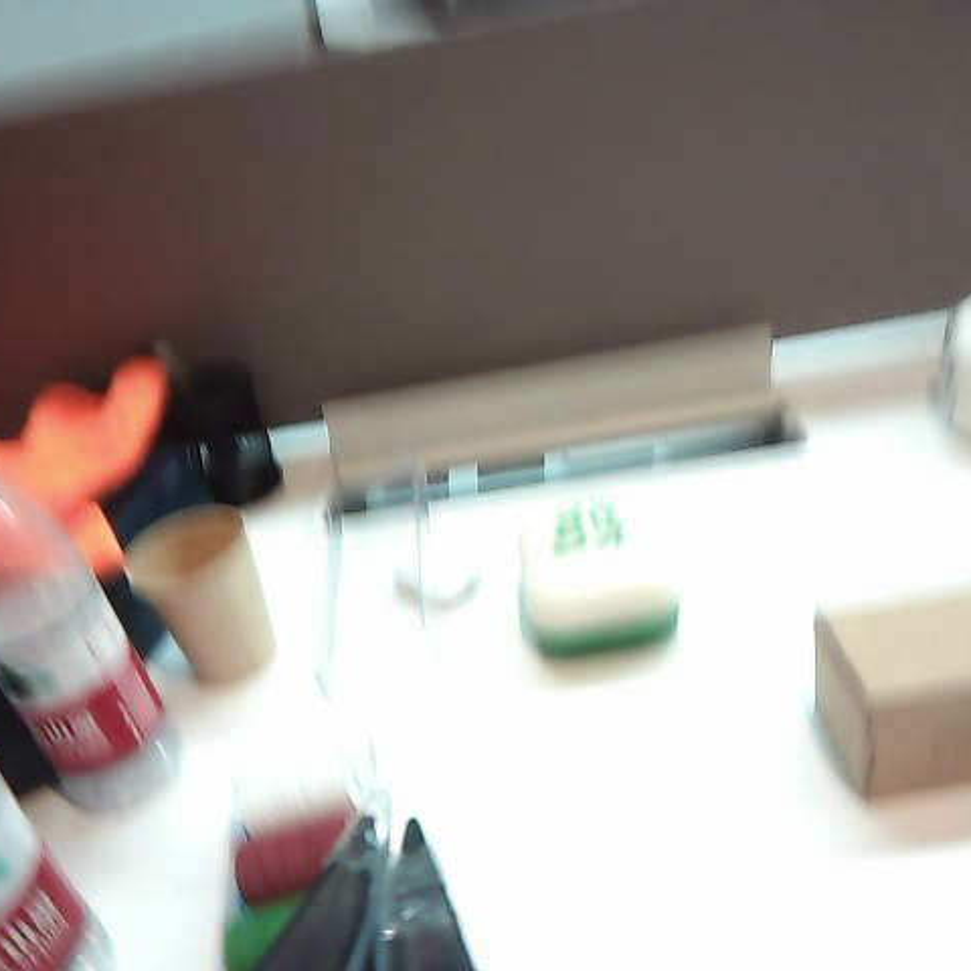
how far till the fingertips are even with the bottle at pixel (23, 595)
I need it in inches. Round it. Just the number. 11
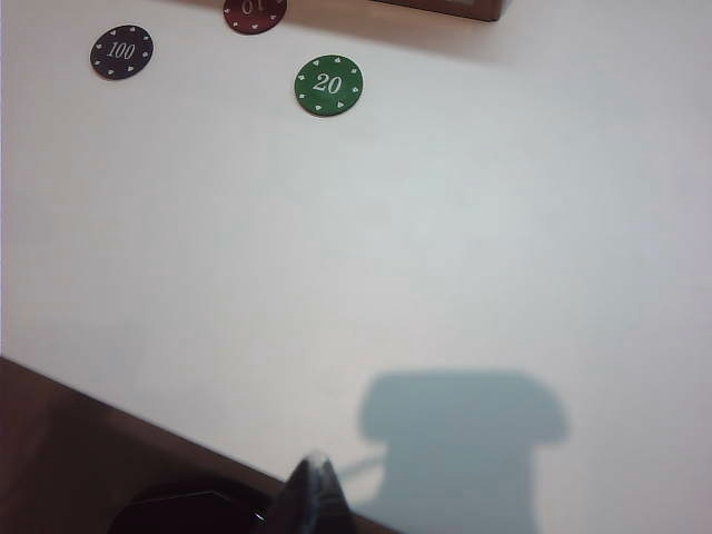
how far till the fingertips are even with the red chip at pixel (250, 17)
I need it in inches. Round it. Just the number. 11
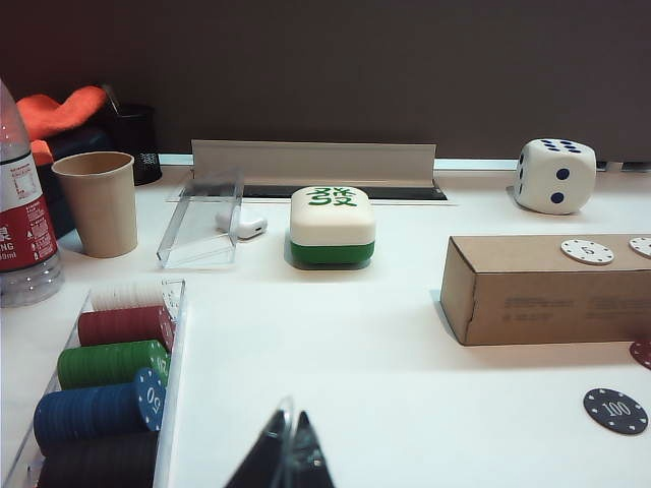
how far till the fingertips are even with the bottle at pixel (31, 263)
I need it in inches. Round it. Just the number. 10
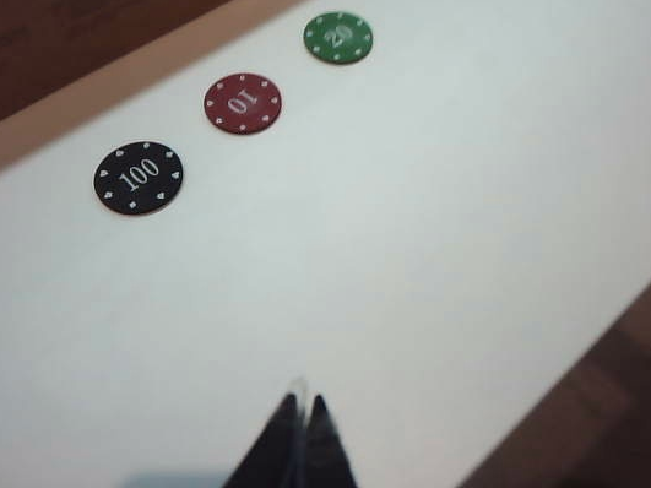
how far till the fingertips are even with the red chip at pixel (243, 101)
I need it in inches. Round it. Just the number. 8
